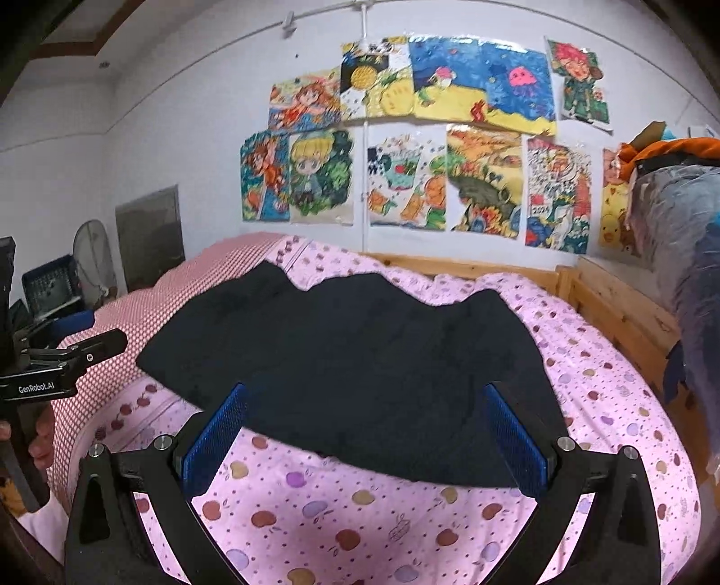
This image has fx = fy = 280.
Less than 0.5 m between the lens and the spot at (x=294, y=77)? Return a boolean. False
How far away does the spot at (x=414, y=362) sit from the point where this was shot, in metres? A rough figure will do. ~0.32 m.
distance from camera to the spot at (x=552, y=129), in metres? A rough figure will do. ~0.63 m.
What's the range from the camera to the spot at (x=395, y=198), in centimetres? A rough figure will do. ~89 cm.
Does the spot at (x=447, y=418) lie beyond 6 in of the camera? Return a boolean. True
